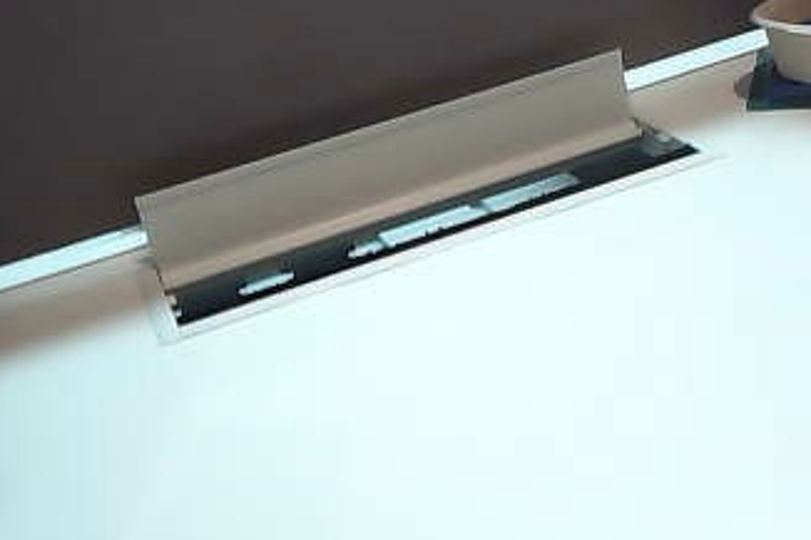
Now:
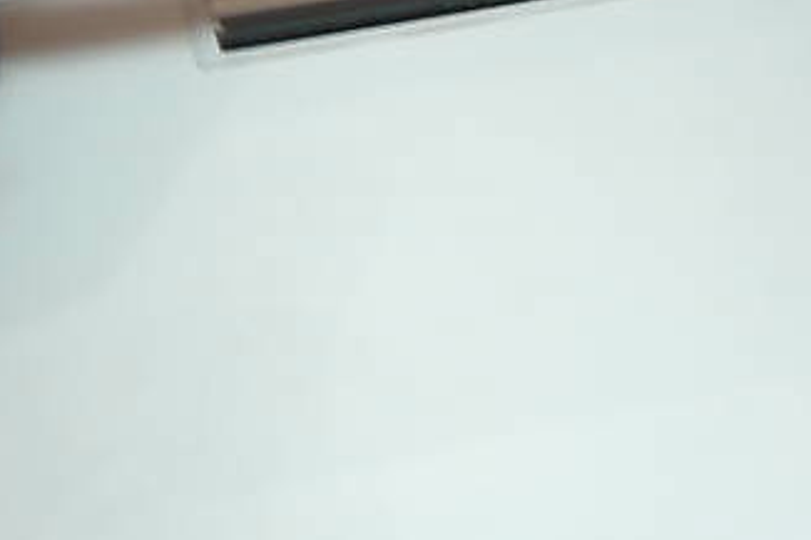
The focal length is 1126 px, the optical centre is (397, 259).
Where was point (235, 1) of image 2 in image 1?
[183, 271]
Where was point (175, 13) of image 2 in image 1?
[131, 291]
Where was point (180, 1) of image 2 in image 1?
[134, 278]
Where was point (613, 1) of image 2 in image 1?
[516, 227]
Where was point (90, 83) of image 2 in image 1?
[63, 375]
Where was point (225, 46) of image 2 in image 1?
[180, 319]
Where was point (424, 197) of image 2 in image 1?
[374, 446]
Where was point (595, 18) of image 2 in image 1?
[503, 246]
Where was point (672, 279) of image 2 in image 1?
[597, 496]
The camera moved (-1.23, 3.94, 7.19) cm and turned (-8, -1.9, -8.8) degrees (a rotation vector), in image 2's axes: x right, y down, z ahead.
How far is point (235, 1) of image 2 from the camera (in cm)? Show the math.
In image 1: (183, 271)
Lens distortion: small
With the camera's turn undone = (183, 271) rotated by (8, 1.9, 8.8) degrees = (232, 84)
Shift in y = 84 − 1 = 83 px
Pixels from centre = 84 − 259 = -175 px
Depth = (focal length × move down − pixels from centre × move ahead) ÷ shift = (1126 × 3.94 − (-175) × 7.19) ÷ 83 = (4436.44 − (-1258.25)) ÷ 83 = 5694.69 ÷ 83 = 68.6 cm
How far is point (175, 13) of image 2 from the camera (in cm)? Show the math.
In image 1: (131, 291)
Lens distortion: small
With the camera's turn undone = (131, 291) rotated by (8, 1.9, 8.8) degrees = (178, 96)
Shift in y = 96 − 13 = 83 px
Pixels from centre = 96 − 259 = -163 px
Depth = (focal length × move down − pixels from centre × move ahead) ÷ shift = (1126 × 3.94 − (-163) × 7.19) ÷ 83 = (4436.44 − (-1171.97)) ÷ 83 = 5608.41 ÷ 83 = 67.6 cm
